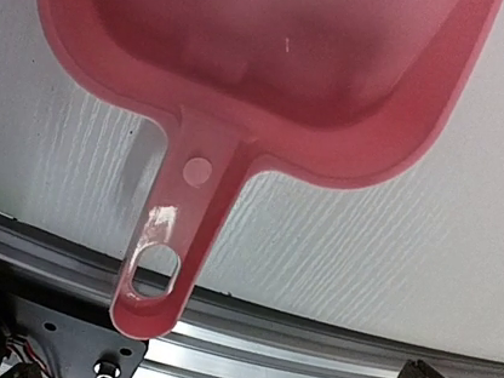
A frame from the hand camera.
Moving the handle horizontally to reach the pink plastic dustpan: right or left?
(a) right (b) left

a

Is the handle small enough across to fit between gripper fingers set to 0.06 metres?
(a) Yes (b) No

a

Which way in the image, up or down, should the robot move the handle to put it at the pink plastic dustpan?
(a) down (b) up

b

